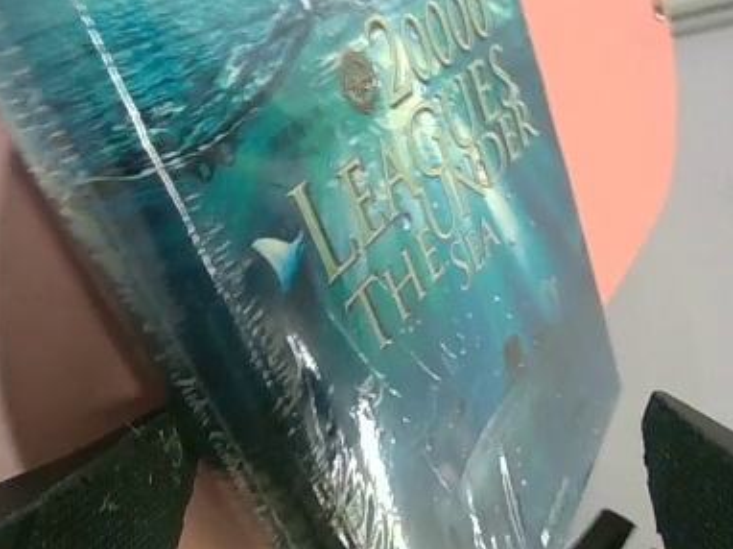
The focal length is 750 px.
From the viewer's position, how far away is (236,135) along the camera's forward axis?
0.400 feet

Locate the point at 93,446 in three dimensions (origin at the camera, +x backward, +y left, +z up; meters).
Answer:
(-0.114, 0.041, -0.026)

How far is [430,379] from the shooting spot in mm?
155

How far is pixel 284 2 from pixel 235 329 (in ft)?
0.194

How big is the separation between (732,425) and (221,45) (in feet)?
2.769

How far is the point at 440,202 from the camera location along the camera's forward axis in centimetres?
16.7

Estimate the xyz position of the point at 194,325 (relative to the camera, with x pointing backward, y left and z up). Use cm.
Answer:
(-11.4, 2.5, -0.8)

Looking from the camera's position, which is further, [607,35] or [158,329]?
[607,35]

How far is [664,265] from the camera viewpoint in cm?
87.6

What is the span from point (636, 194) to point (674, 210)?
556mm

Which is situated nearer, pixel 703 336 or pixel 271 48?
pixel 271 48

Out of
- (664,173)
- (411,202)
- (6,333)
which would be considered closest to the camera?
(6,333)

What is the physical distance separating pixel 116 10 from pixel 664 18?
1.227 ft

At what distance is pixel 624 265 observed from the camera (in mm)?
354

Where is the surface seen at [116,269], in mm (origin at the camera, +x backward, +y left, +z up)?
(-111, 36, 1)

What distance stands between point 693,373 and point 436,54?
0.782 m

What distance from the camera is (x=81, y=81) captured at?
104mm

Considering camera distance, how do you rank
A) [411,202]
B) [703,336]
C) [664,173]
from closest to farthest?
[411,202], [664,173], [703,336]

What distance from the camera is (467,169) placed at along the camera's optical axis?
0.587ft

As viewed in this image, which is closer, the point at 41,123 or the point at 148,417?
the point at 41,123

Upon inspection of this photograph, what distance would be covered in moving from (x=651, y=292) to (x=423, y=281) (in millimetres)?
799

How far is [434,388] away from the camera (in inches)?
6.11

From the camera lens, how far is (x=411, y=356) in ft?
0.493
